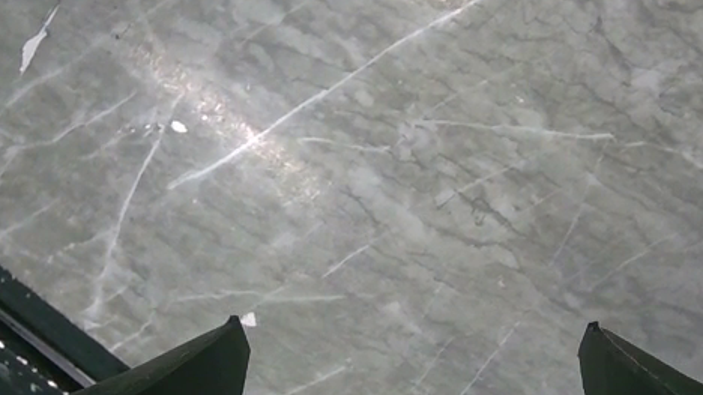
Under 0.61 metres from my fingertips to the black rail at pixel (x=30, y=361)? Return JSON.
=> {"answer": true}
